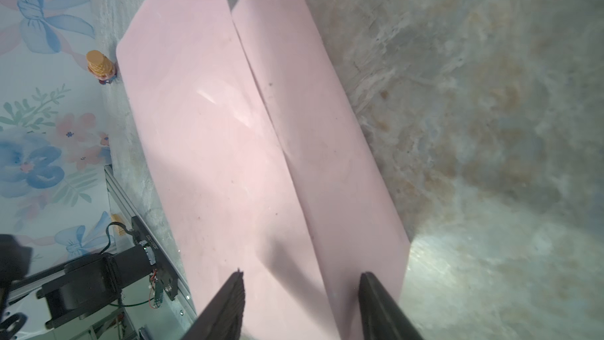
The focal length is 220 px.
Prompt: Up or down, in the image from the gripper's camera, to point the fingers at the pink paper near (235,183)?
1. down
2. up
Response: 2. up

Prompt: How much lateral travel brings the tool tip in line with the pink paper near (235,183)?
1. left: 3.5 centimeters
2. right: 3.5 centimeters
Response: 1. left: 3.5 centimeters

Prompt: What forward distance along the gripper's pointing direction separates the fingertips from the pink paper near (235,183)?
1. 3.0 centimeters
2. 6.6 centimeters
3. 14.2 centimeters
Response: 1. 3.0 centimeters

